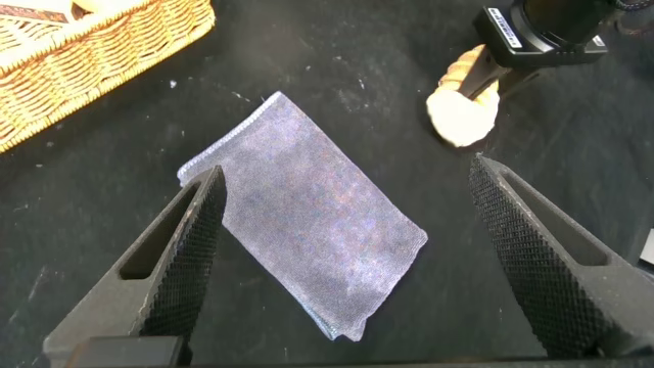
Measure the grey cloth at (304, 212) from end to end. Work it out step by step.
Physical size ≈ 17.8 cm
Endpoints: (227, 135), (386, 295)
Apparent size = √((386 − 227)² + (295 − 135)²) = 226 px
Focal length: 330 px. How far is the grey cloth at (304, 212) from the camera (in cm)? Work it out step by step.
Distance = focal length × physical size / apparent size = 330 × 17.8 / 226 = 26.0 cm
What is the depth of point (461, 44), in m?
0.386
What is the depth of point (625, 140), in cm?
39.5
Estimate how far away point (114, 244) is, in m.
0.228
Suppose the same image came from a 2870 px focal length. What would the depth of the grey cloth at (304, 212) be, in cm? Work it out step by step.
Distance = focal length × physical size / apparent size = 2870 × 17.8 / 226 = 226.0 cm
